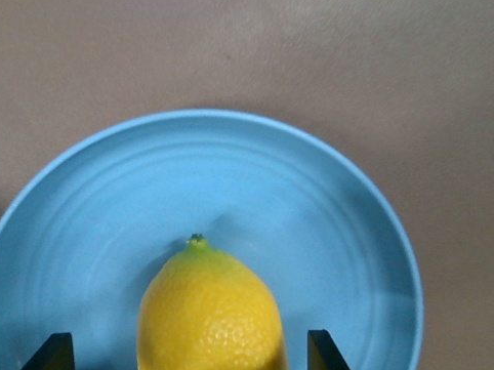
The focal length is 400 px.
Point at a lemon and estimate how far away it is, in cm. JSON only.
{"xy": [212, 338], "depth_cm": 13.6}
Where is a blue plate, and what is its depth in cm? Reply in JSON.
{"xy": [73, 211], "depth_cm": 16.8}
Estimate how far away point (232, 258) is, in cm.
16.5
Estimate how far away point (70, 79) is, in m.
0.173
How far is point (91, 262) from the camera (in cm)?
17.5
